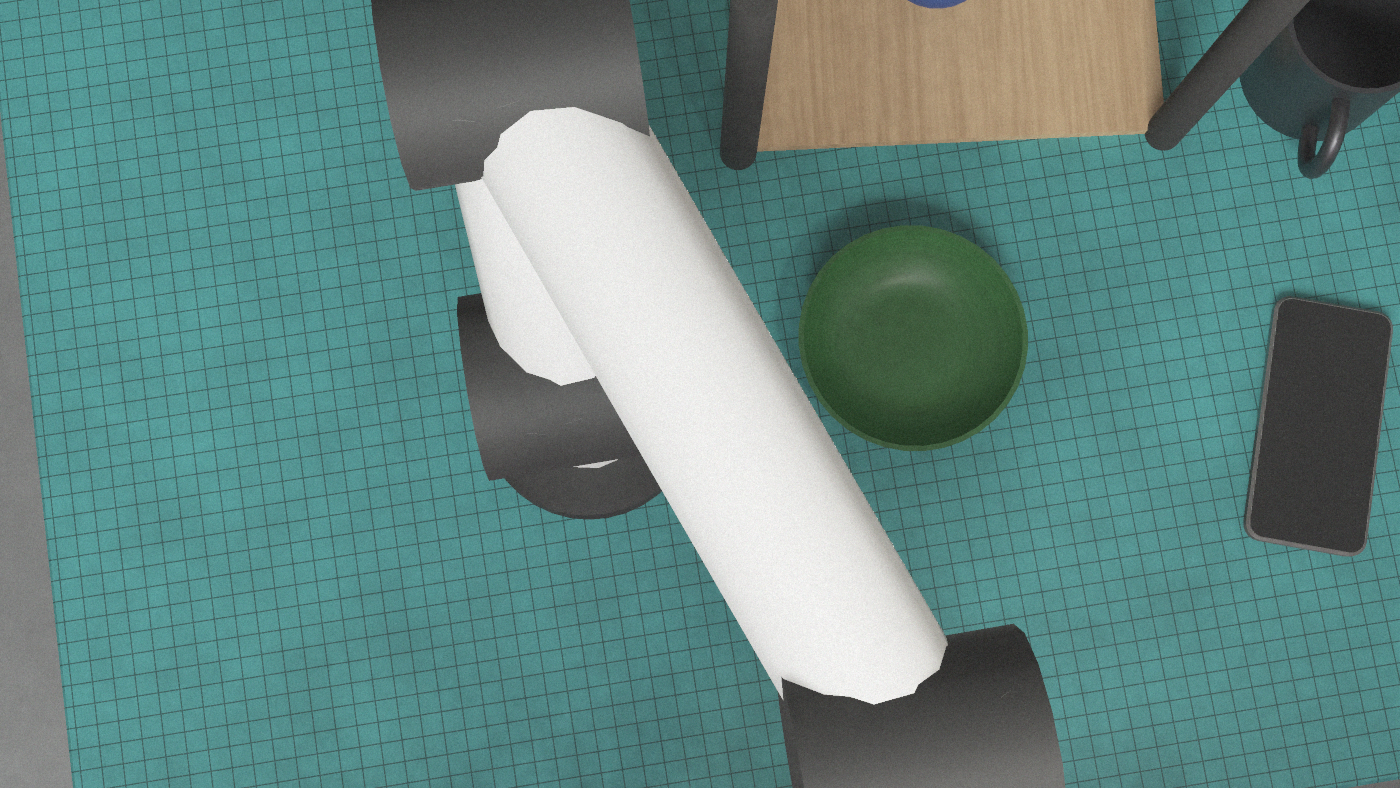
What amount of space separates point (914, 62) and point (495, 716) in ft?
1.466

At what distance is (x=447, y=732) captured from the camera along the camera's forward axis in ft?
3.365

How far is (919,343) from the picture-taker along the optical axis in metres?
1.058

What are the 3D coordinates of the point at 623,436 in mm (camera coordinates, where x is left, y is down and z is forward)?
(37, 20, 882)

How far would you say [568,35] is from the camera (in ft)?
2.371

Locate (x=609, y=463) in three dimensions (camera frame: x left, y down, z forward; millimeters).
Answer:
(50, 38, 1015)

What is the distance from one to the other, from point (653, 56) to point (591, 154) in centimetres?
37.0

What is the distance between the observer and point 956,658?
74.0 cm

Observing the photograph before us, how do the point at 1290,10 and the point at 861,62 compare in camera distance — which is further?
the point at 861,62

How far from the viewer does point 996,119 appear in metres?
1.075

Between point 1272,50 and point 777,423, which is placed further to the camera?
point 1272,50

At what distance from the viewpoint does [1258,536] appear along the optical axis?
103.9cm

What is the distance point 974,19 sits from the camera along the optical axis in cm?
108.5

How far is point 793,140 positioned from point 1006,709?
449 millimetres

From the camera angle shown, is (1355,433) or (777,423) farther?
(1355,433)

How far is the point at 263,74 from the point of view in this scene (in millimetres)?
1083

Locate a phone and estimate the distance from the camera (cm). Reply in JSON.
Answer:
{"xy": [1318, 426], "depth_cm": 104.9}

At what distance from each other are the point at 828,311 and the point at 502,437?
0.830 feet
